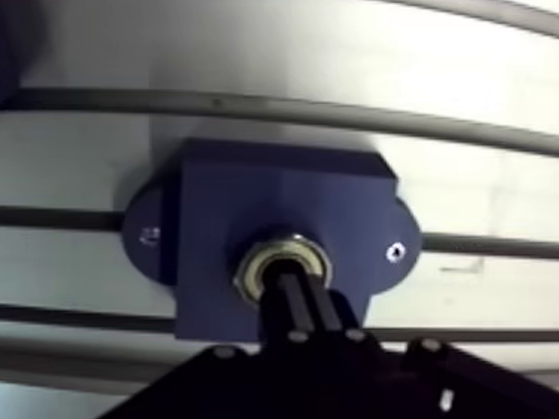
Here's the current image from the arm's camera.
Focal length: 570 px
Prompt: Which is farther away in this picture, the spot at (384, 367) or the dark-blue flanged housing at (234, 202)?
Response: The dark-blue flanged housing at (234, 202) sits farther back.

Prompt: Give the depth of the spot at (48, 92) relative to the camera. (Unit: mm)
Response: It's roughly 199 millimetres from the lens.

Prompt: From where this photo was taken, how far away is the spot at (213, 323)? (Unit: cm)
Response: Around 21.2 centimetres.

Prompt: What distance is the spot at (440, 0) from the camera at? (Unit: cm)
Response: Its depth is about 19.8 centimetres.

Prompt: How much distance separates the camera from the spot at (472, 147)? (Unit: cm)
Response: The depth is 22.1 centimetres.

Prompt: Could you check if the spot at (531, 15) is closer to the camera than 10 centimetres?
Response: no

